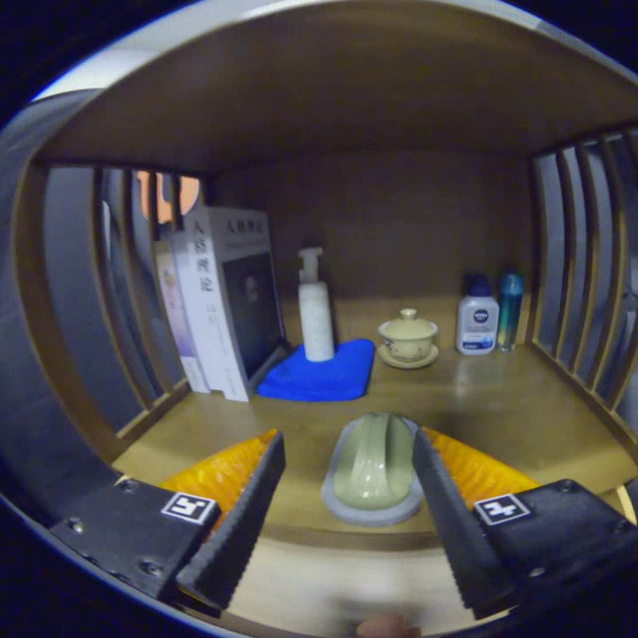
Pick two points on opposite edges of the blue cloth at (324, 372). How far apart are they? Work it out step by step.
Real size ≈ 14.1 cm
Edges: (265, 378), (370, 368)
Size in the image = √((370 - 265)² + (378 - 368)²) = 105 px
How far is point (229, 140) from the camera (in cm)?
24.8
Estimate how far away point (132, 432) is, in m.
0.227
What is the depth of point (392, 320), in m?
0.459
